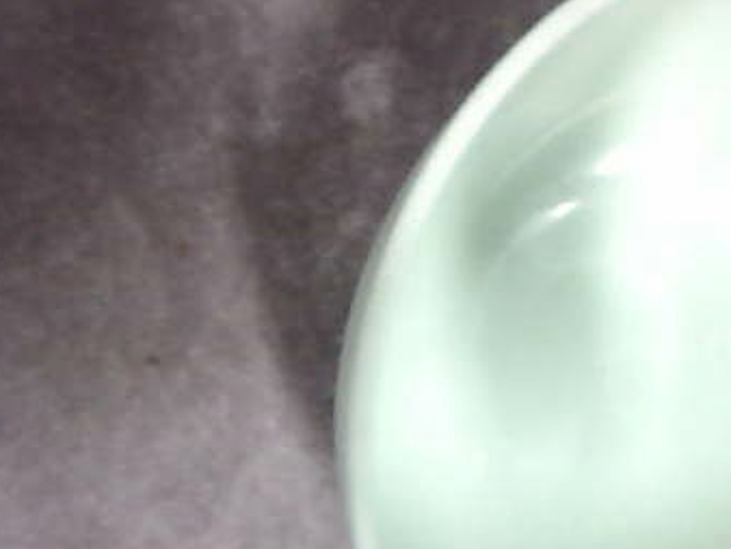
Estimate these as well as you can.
distance camera to point x=444, y=89: 0.178 m
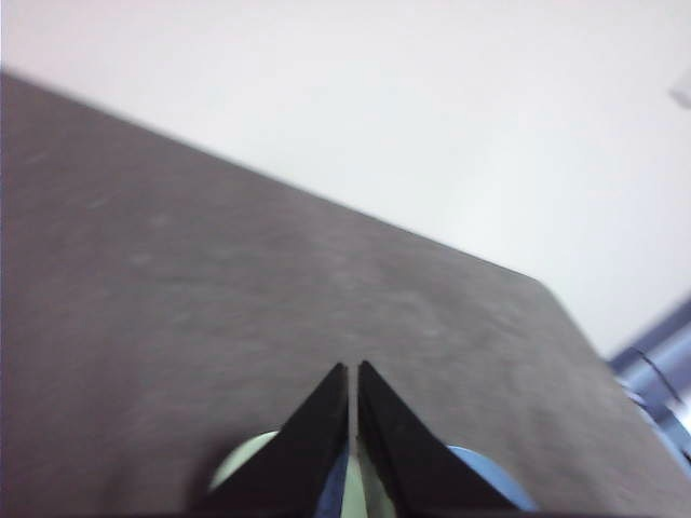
distance camera to point x=105, y=491: 0.336 m
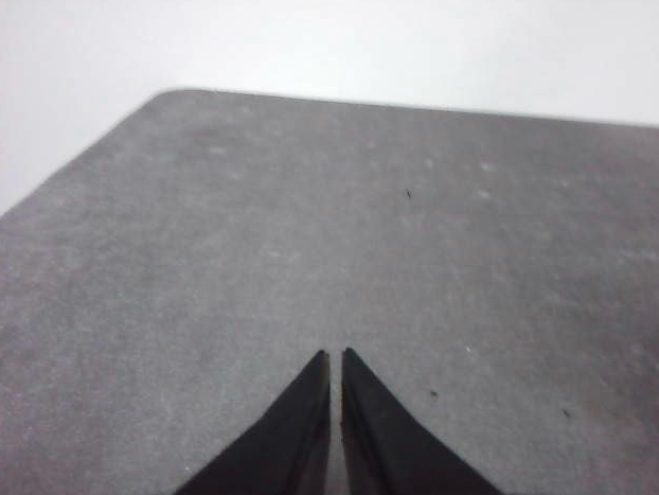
distance camera to point x=23, y=76: 0.717 m
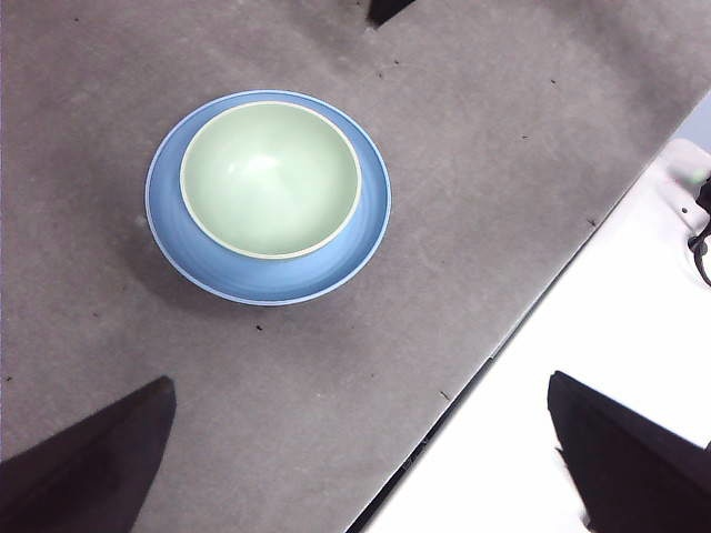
distance camera to point x=51, y=425: 0.365 m
